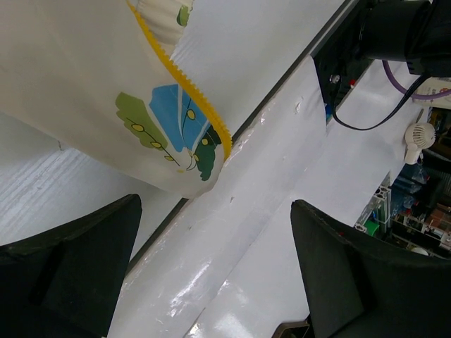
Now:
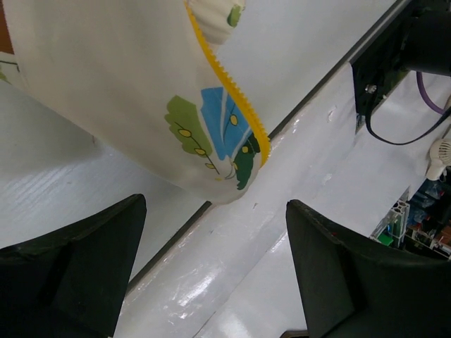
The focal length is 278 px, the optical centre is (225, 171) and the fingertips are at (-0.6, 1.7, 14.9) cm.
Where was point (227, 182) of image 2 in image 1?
[190, 174]
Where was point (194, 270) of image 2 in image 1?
[178, 267]
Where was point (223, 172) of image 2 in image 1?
[183, 163]
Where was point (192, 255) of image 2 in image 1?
[173, 252]
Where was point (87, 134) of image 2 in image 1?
[48, 136]
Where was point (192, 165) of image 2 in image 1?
[152, 159]
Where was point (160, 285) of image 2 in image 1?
[144, 284]
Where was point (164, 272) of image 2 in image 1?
[146, 270]
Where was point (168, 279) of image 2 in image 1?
[152, 277]
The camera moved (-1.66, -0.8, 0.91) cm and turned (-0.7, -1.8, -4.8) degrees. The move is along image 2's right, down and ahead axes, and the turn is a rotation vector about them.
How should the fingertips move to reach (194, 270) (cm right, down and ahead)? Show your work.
Match in image 1: (178, 267)
Lens distortion: small
Without the rotation = (178, 267) rotated by (0.7, 1.8, 4.8) degrees = (179, 259)
Shift in x = 179 - 194 = -15 px
Pixels from centre = 179 - 225 = -46 px
Depth = (focal length × move right - pixels from centre × move ahead) / shift = (278 × (-1.66) - (-46) × 0.91) / (-15) = (-461.48 - (-41.86)) / (-15) = -419.62 / (-15) = 28.0 cm
Right of the camera = (x - centre x) × depth / focal length = (194 - 225) × 28.0 / 278 = -3.1 cm
Down from the camera = (y - centre y) × depth / focal length = (270 - 171) × 28.0 / 278 = 10.0 cm
Offset = (right, down, depth) - fingertips = (-3.1, 10.0, 28.0) - (-0.6, 1.7, 14.9) = (-2.5, 8.3, 13.1) cm
If I closed now, would that point be between the fingertips? no
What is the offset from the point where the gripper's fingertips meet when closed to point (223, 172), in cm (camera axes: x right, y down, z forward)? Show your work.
Match in image 1: (183, 163)
Lens distortion: small
Without the rotation = (183, 163) rotated by (0.7, 1.8, 4.8) degrees = (193, 157)
Shift in x = 193 - 223 = -30 px
Pixels from centre = 193 - 225 = -32 px
Depth = (focal length × move right - pixels from centre × move ahead) / shift = (278 × (-1.66) - (-32) × 0.91) / (-30) = (-461.48 - (-29.12)) / (-30) = -432.36 / (-30) = 14.4 cm
Right of the camera = (x - centre x) × depth / focal length = (223 - 225) × 14.4 / 278 = -0.1 cm
Down from the camera = (y - centre y) × depth / focal length = (172 - 171) × 14.4 / 278 = 0.1 cm
Offset = (right, down, depth) - fingertips = (-0.1, 0.1, 14.4) - (-0.6, 1.7, 14.9) = (0.5, -1.6, -0.5) cm
If I closed now, would that point be between the fingertips? maybe
